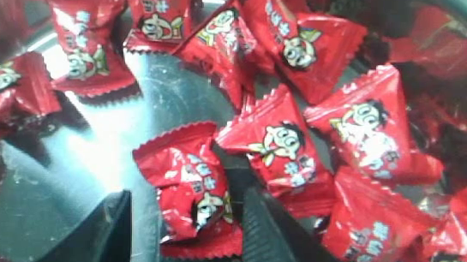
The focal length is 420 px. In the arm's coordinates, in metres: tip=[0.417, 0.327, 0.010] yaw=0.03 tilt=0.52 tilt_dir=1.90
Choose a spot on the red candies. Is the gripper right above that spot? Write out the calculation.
Red candies: pixel (191, 195)
Spot straight below the gripper: (193, 215)
Gap right in the image ≈ -0.001 m
Gap up in the image ≈ 0.005 m
Image right, in the arm's axes = (cos(yaw), sin(yaw)) = (cos(0.03), sin(0.03)) = (1.000, 0.030)
Image up, in the arm's axes = (-sin(yaw), cos(yaw)) = (-0.030, 1.000)
Move = gap right × image right + gap up × image up = -0.001 × (1.000, 0.030) + 0.005 × (-0.030, 1.000) = (-0.001, 0.005) m
New position = tip + move = (0.417, 0.327) + (-0.001, 0.005) = (0.416, 0.332) m
Length of the move = √((-0.001)² + 0.005²) = 0.005 m
Lined up (within 0.02 m)? 0.005 < 0.02, so yes
